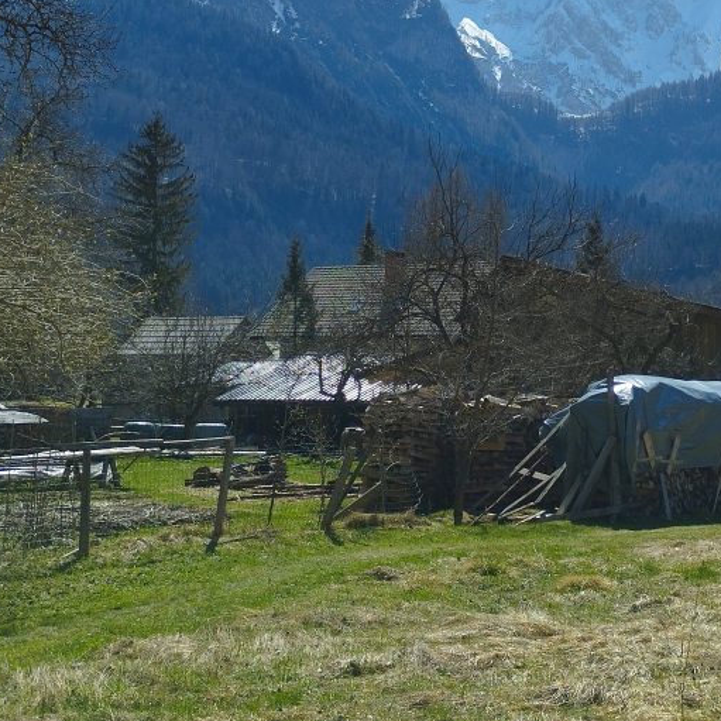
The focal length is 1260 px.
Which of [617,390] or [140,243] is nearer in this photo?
[617,390]

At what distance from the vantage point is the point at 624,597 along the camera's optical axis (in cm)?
1165

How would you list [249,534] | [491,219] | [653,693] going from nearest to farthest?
[653,693]
[249,534]
[491,219]

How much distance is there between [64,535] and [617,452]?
31.6ft

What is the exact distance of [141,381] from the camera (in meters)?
38.4

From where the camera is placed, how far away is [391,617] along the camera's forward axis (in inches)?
426

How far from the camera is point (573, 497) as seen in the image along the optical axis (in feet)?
70.2

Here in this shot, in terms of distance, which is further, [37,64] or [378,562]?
[378,562]

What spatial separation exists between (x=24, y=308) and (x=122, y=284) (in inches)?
155

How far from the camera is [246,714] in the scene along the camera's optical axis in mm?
7457

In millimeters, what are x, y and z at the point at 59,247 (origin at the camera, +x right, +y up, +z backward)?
(-2593, 993, -11156)

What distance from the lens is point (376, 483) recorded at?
21.8 meters

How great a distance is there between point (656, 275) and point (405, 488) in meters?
24.4

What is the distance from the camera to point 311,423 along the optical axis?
104 ft

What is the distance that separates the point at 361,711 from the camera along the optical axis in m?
7.44

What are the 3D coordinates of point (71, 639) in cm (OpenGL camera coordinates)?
(-224, -216, -1039)

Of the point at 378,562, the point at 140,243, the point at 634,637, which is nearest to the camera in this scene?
the point at 634,637

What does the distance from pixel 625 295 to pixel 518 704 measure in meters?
24.9

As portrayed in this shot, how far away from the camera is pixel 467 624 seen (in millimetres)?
10356

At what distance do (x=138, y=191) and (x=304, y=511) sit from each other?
36223mm

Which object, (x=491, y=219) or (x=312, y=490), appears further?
(x=491, y=219)

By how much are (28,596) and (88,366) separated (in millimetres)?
2312

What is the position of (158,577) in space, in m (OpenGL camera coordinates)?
(-2.17, -2.34, -14.32)
